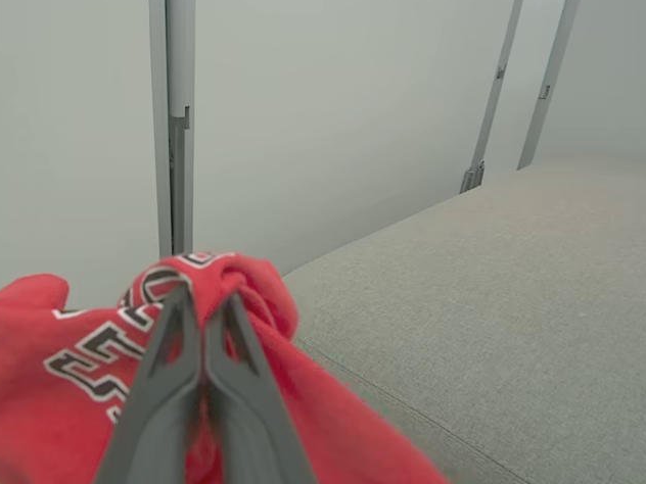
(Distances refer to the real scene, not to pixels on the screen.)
<question>how far away is pixel (x=499, y=64) from pixel (x=344, y=81)</question>
<answer>67.1 cm</answer>
<question>Kindly provide the distance between pixel (x=623, y=161) and pixel (x=469, y=305).</question>
<answer>80.1 cm</answer>
<question>Which has the larger depth value, pixel (x=499, y=64) or pixel (x=344, y=81)?</question>
<answer>pixel (x=499, y=64)</answer>
<question>Which one is more distant from the lens: pixel (x=614, y=354) or pixel (x=300, y=185)?</question>
<answer>pixel (x=300, y=185)</answer>
<question>Estimate the distance between the camera and pixel (x=511, y=124).</question>
<answer>152.0 cm</answer>
